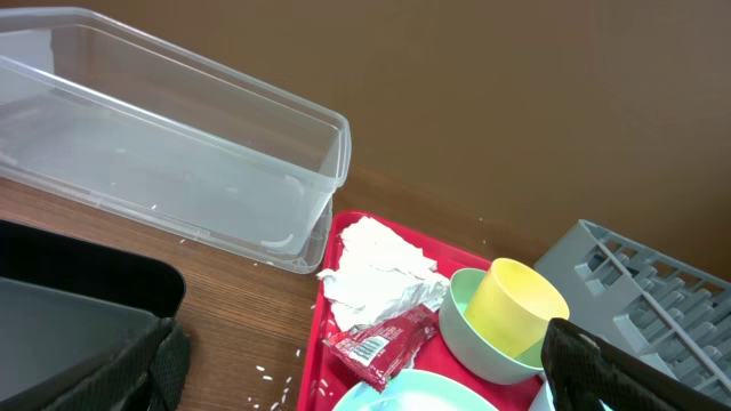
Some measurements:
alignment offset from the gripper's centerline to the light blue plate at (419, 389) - 4cm right, 18cm down
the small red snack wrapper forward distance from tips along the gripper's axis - 13cm
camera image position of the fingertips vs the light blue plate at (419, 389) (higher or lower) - higher
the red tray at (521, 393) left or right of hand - right
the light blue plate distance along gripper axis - 12cm
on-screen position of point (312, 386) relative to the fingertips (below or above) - below
